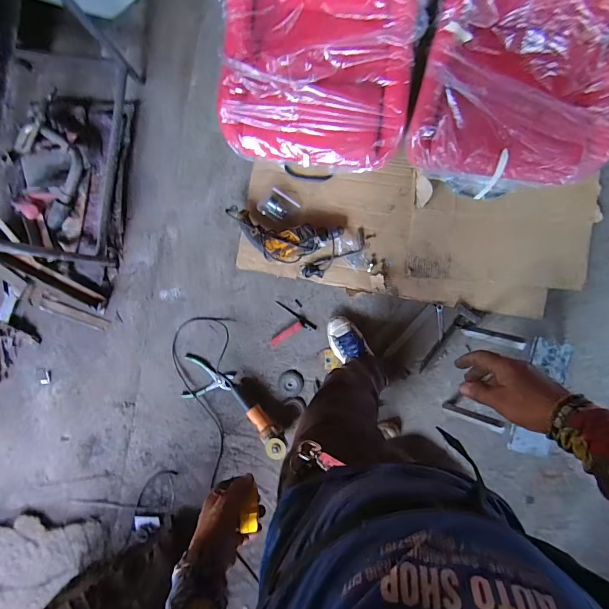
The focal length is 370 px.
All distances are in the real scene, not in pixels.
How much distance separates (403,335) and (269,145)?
2.406 feet

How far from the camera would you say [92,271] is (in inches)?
51.83

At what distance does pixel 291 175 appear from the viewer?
1248 millimetres

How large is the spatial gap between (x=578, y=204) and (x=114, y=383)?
1660 mm

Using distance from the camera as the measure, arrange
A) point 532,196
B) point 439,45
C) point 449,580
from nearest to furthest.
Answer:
1. point 449,580
2. point 439,45
3. point 532,196

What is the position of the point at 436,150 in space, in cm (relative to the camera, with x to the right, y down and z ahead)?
(36.7, -42.9, 102.3)

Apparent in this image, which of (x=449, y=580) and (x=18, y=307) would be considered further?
(x=18, y=307)

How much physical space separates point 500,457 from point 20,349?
1713 mm

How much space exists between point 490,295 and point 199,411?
3.478 feet

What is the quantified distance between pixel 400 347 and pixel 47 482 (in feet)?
4.50

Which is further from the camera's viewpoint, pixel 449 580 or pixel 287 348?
pixel 287 348

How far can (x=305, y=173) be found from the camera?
1.24m

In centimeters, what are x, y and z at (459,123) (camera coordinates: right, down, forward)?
(42.6, -49.5, 101.0)

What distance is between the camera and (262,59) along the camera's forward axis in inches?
40.52

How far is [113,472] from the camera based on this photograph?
52.13 inches

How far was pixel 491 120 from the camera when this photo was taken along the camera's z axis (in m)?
0.99

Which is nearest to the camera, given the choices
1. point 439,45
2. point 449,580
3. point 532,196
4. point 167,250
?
point 449,580

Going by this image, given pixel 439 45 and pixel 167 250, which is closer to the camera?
pixel 439 45

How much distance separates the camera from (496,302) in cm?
120.7

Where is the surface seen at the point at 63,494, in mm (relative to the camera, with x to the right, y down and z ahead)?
(-874, 689, 1335)

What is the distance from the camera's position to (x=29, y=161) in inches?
49.04

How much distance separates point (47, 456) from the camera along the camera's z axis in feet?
4.42

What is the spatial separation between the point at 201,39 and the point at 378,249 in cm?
96.9
